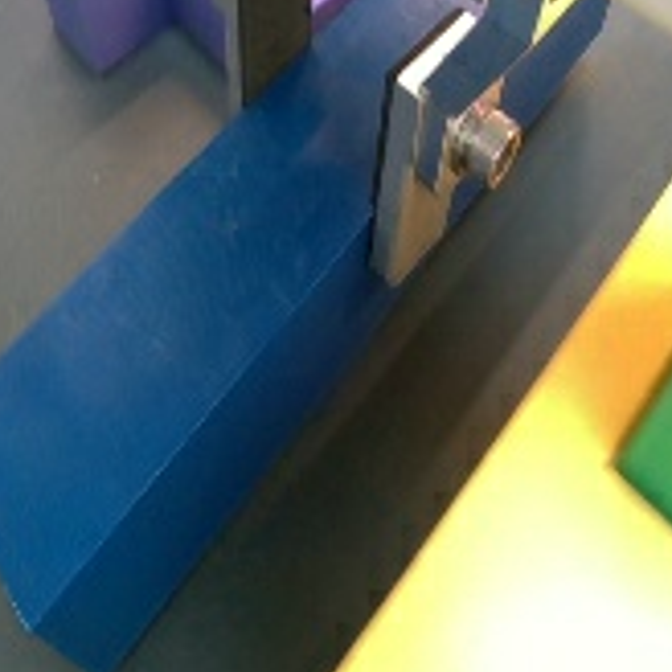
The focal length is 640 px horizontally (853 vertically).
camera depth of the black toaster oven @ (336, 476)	Black toaster oven not found
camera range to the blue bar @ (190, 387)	13.0 cm
